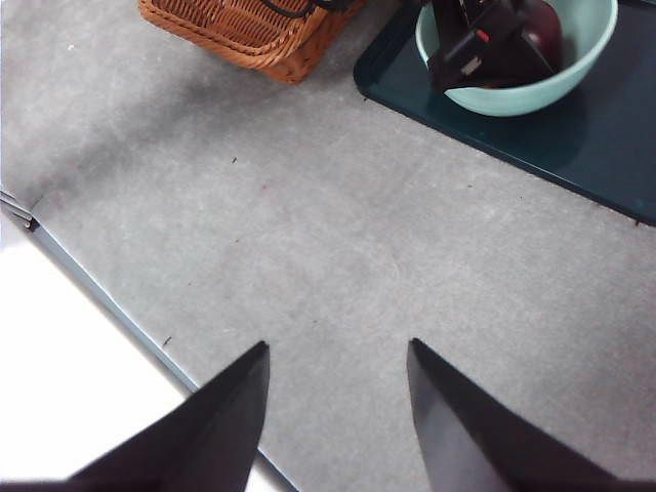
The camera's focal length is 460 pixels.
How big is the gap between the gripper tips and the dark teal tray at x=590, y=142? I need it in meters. 0.266 meters
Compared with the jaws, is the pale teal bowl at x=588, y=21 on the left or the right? right
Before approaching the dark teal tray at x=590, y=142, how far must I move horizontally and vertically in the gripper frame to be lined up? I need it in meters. right 0.168 meters, up 0.024 meters
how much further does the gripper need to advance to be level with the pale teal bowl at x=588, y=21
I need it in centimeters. 22.8 centimeters
